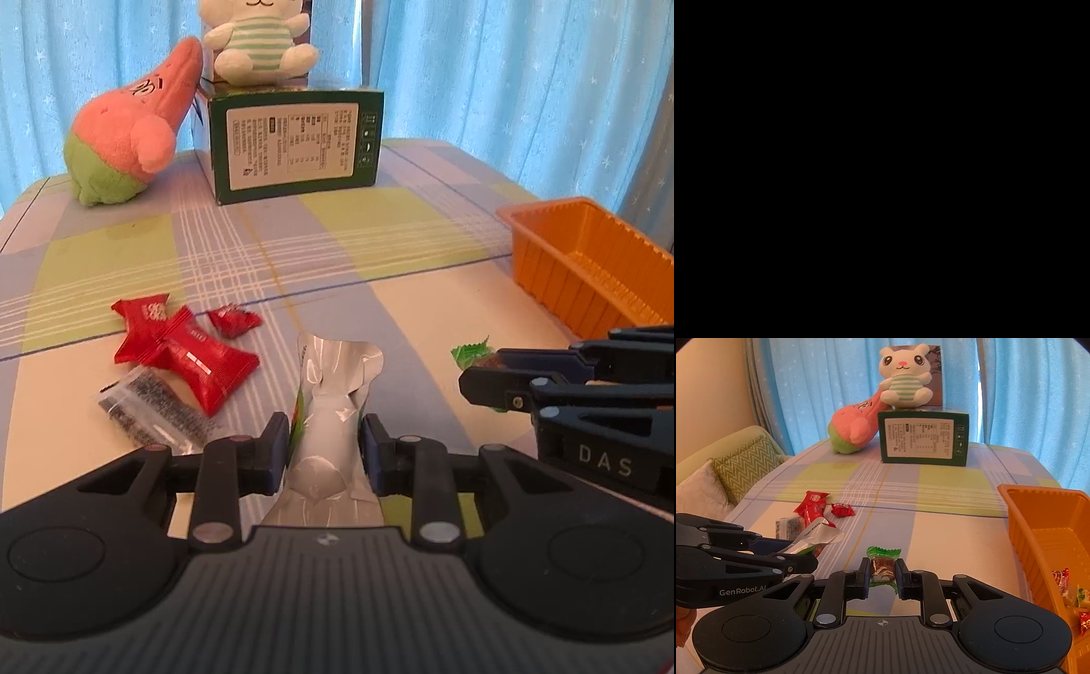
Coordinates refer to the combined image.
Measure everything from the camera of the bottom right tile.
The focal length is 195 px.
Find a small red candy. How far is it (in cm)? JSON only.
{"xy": [842, 510], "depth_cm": 30.2}
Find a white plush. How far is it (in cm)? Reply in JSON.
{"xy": [903, 381], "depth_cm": 35.1}
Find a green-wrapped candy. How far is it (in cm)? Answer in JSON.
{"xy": [883, 565], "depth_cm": 13.5}
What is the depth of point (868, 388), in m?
0.71
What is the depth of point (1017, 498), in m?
0.23
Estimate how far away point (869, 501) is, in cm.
33.3
